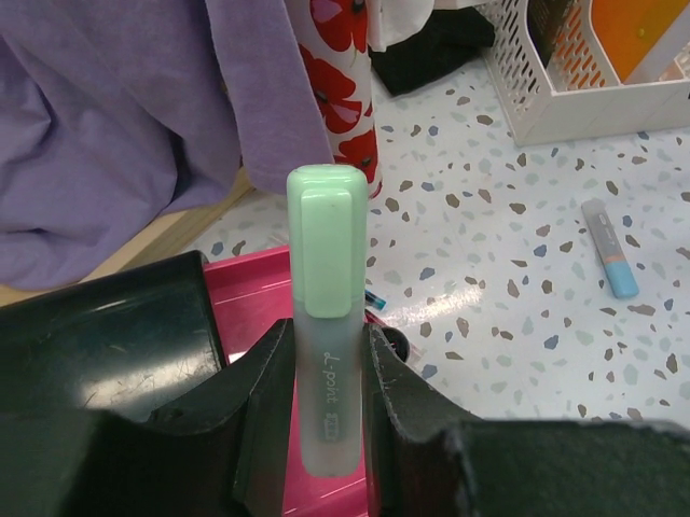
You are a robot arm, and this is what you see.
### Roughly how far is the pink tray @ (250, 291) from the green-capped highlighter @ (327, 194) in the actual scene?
19.5 centimetres

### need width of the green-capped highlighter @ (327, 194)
2.2 centimetres

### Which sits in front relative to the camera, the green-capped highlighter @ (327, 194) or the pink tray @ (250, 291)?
the green-capped highlighter

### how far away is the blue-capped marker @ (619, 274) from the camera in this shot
44.9 centimetres

